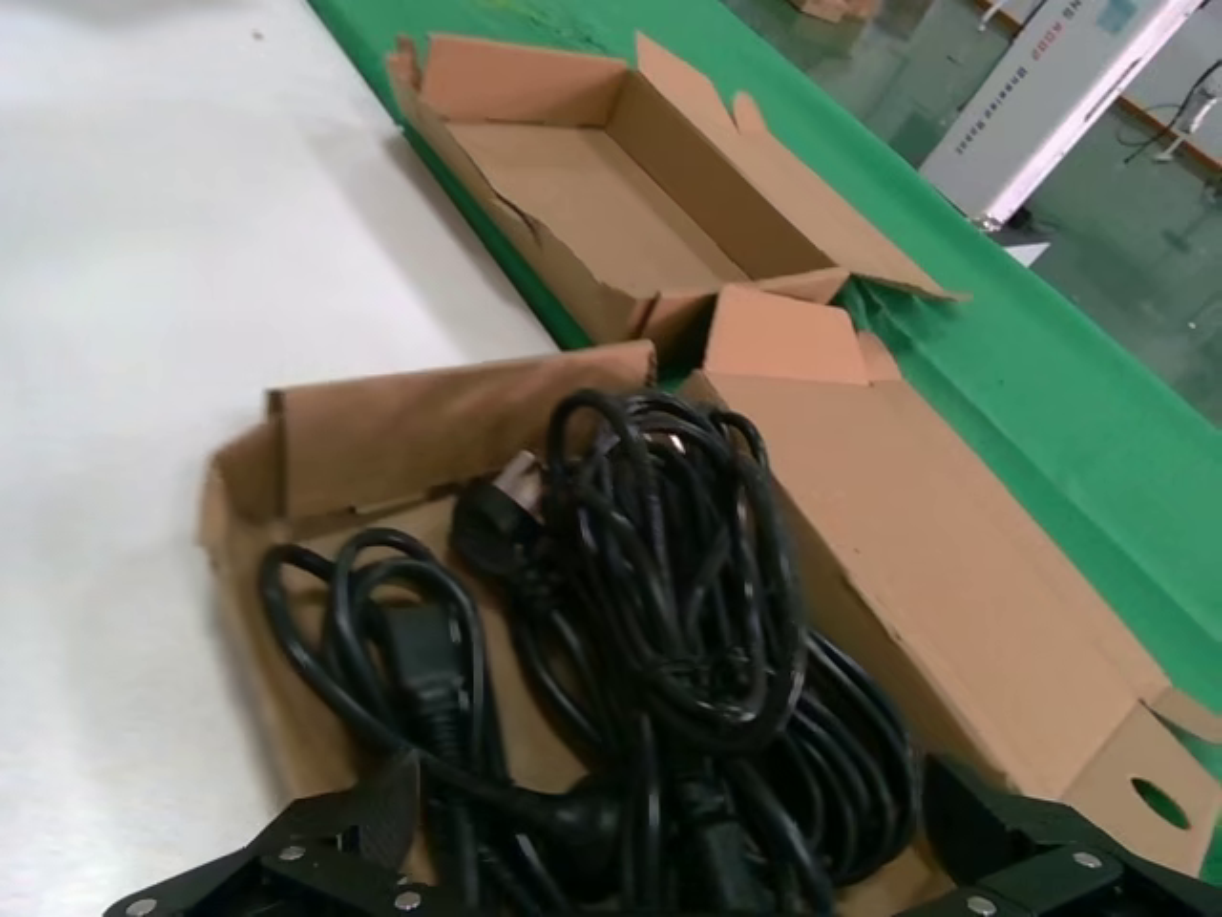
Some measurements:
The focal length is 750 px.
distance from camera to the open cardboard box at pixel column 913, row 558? about 0.368 m
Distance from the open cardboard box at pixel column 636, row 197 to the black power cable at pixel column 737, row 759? about 0.422 m
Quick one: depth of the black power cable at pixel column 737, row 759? about 0.222 m
